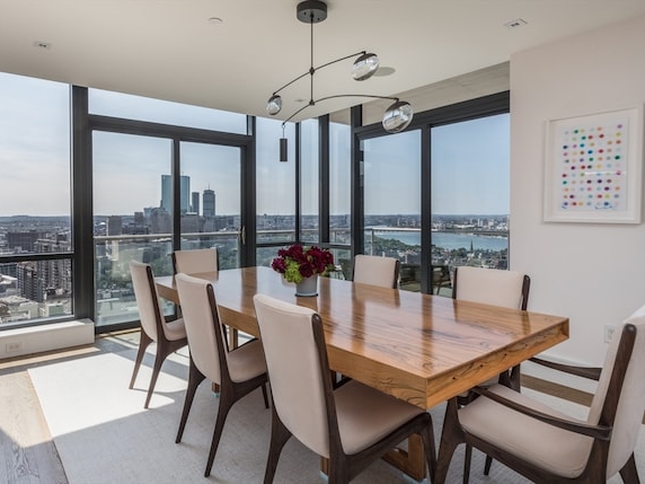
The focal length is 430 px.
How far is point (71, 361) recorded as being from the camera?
3772 millimetres

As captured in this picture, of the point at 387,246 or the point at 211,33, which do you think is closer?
the point at 211,33

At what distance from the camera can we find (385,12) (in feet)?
8.97

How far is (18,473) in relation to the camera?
214 centimetres

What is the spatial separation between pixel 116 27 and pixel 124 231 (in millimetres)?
2441

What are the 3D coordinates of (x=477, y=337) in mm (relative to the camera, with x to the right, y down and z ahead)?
(638, 395, 1790)

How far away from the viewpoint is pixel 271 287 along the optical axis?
3.02m

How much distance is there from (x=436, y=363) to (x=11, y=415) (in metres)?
2.79

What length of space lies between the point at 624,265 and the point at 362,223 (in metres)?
2.82

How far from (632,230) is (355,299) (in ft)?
6.37

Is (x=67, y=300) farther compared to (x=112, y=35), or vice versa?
(x=67, y=300)

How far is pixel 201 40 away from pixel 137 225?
8.09 feet

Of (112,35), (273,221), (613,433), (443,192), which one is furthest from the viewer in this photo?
(273,221)

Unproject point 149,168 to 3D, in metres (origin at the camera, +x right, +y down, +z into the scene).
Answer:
(-1.97, -0.83, 4.91)

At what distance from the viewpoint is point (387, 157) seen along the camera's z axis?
489cm

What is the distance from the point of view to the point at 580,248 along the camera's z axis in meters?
3.17

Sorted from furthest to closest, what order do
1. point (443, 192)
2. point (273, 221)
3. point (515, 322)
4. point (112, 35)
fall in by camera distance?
point (273, 221)
point (443, 192)
point (112, 35)
point (515, 322)

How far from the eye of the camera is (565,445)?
5.01 feet

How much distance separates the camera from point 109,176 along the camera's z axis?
4.64 metres

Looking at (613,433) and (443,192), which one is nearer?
(613,433)

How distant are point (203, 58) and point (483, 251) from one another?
293 cm

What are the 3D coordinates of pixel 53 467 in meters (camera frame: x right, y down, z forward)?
(-1.37, 1.15, 2.20)

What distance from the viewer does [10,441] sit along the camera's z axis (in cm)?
244
